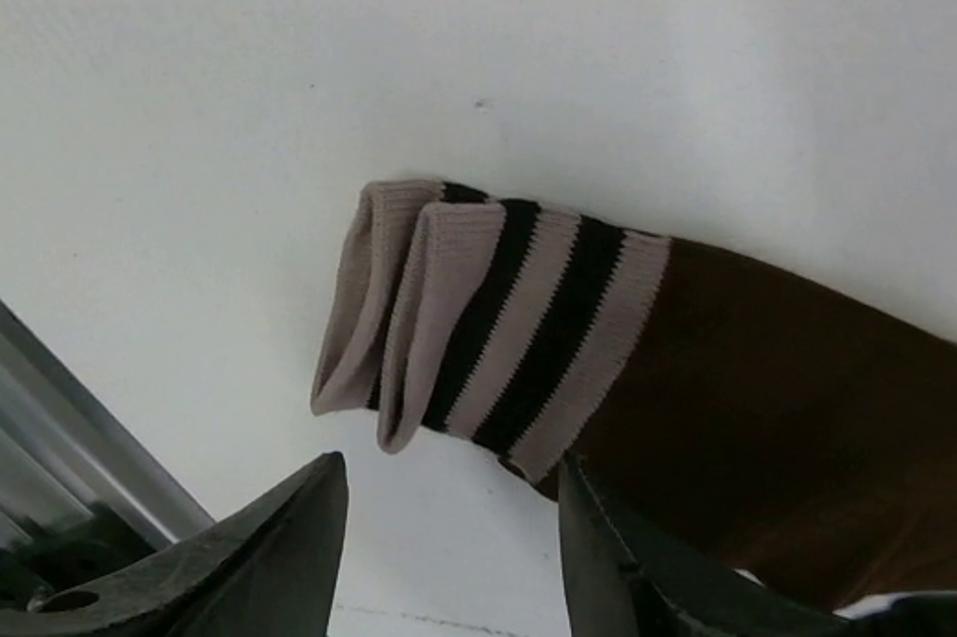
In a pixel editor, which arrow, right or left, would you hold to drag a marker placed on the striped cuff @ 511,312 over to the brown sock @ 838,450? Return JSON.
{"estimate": "right"}
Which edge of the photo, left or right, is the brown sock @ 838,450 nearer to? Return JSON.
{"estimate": "right"}
